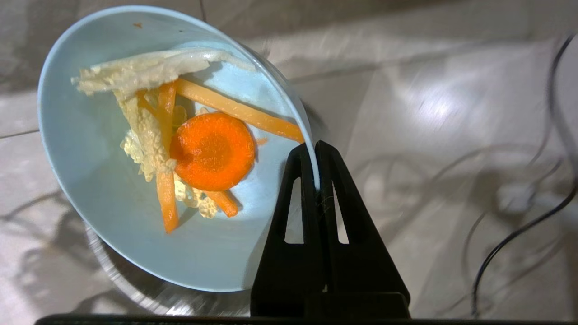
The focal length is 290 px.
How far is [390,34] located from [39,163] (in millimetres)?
720

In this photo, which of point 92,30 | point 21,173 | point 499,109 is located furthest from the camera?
point 21,173

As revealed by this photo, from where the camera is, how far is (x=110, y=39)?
116 millimetres

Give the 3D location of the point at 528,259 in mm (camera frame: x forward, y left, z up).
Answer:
(530, -431, -170)

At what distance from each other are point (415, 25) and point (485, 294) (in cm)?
50.5

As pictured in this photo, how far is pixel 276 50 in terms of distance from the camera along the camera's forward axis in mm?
523

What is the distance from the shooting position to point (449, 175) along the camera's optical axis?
0.52m

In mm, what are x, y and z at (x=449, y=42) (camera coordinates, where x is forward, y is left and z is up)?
(487, -265, 206)

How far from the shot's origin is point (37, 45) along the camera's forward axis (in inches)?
21.94

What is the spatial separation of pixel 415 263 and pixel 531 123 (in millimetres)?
314

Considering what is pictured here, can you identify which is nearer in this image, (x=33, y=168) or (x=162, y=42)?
(x=162, y=42)

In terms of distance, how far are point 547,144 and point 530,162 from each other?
4.0 centimetres

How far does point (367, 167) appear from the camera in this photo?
532 millimetres

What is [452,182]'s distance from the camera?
521mm

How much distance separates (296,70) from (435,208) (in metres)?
0.35

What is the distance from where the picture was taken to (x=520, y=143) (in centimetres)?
50.1

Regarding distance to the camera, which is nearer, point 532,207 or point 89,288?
point 532,207

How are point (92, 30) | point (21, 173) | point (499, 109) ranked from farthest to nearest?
point (21, 173) → point (499, 109) → point (92, 30)

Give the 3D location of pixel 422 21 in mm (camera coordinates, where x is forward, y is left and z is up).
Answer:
(486, -220, 240)

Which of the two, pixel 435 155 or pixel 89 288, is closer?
pixel 435 155

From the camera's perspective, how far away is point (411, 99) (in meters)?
0.51

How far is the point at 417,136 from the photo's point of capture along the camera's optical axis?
20.27 inches

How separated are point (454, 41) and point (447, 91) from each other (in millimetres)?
83
